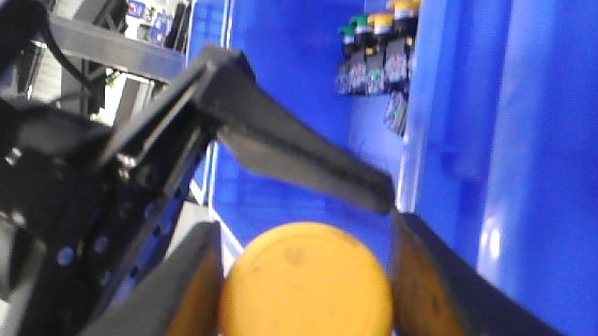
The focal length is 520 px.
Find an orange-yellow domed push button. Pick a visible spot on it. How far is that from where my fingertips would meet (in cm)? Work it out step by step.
Where the fingertips would meet: pixel (307, 256), depth ≈ 11.7 cm
Orange-yellow domed push button: pixel (307, 296), depth ≈ 10.0 cm
Ahead = object depth − fingertip depth = 10.0 − 11.7 = -1.7 cm
Right of the fingertips ≈ 0.0 cm
Down from the fingertips ≈ 0.3 cm
Distance = √(ahead² + right² + down²) = √((-1.7)² + 0.0² + 0.3²) = 1.7 cm
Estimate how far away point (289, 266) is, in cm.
10.2
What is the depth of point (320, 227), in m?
0.107
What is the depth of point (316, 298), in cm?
10.0
